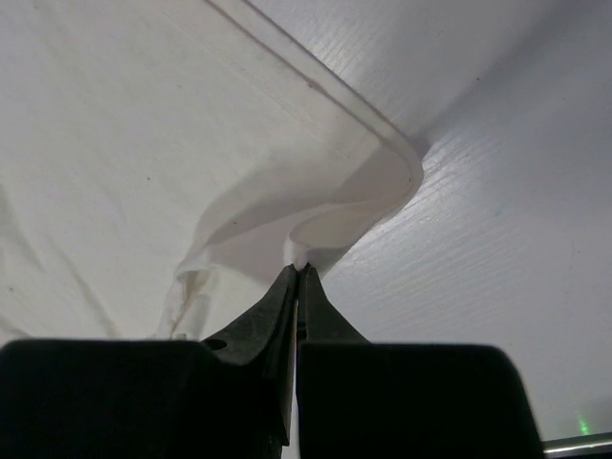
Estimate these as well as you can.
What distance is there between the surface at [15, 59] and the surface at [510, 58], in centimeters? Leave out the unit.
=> 27.3
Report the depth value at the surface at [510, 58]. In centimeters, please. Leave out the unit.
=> 14.3
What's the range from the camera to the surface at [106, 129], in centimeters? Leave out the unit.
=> 23.3
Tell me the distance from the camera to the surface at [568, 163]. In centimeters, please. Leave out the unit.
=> 15.7
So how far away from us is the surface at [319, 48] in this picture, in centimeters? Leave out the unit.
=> 16.4
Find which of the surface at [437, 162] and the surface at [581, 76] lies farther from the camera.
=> surface at [437, 162]
